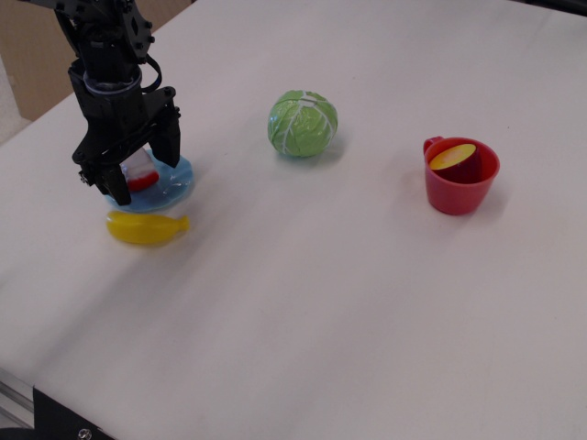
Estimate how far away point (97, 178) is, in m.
0.431
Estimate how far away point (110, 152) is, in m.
0.438
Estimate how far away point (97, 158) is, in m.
0.425
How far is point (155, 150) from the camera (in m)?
0.497
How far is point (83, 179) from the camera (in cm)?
42.9
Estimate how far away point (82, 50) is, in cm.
37.1
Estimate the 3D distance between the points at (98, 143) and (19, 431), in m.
0.224
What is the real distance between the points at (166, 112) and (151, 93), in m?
0.019
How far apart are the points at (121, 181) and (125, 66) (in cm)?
9.8
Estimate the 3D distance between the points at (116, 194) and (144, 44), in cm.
12.2
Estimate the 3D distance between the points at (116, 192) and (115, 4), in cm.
15.2
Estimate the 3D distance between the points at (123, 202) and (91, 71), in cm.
11.5
